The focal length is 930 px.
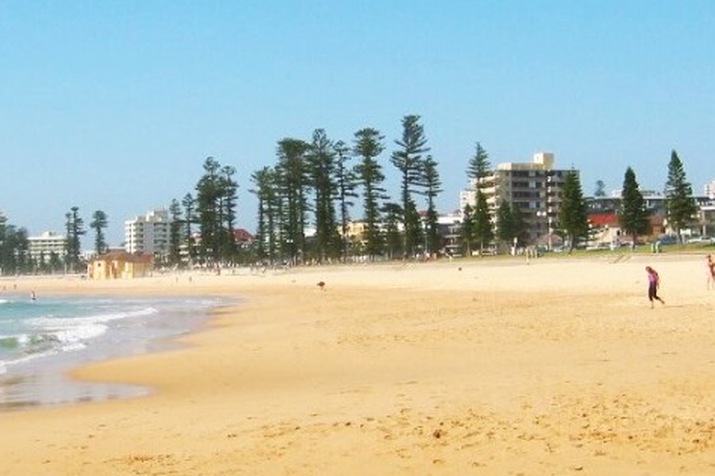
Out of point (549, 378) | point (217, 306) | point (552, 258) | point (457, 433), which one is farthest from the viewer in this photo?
point (552, 258)

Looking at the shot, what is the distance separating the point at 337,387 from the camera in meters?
13.6

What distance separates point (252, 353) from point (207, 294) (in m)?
46.5

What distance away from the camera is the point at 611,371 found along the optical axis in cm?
1298

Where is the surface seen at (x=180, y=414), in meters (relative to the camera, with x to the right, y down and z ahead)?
(-2.31, 2.30, 11.98)

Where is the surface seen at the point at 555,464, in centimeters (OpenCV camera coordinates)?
(156, 180, 758)

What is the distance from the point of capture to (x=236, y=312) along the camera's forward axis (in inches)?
1566

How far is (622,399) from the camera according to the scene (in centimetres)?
1044

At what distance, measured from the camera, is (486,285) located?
4574 centimetres

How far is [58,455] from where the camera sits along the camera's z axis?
953 centimetres

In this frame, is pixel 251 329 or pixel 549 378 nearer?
pixel 549 378

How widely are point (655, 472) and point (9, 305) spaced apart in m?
60.0

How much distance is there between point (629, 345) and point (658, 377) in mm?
4235

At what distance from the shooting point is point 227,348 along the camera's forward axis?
73.4 ft

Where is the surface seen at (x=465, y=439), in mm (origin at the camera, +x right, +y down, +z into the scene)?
(985, 1864, 8786)

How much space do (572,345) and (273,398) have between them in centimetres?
638

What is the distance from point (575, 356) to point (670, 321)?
604 centimetres

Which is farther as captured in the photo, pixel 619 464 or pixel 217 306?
pixel 217 306

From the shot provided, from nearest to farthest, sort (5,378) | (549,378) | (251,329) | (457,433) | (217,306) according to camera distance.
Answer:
(457,433) → (549,378) → (5,378) → (251,329) → (217,306)

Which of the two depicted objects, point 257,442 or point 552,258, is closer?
point 257,442

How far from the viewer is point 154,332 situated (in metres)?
30.2

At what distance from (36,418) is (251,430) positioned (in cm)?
396

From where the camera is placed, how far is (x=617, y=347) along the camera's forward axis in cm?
1613
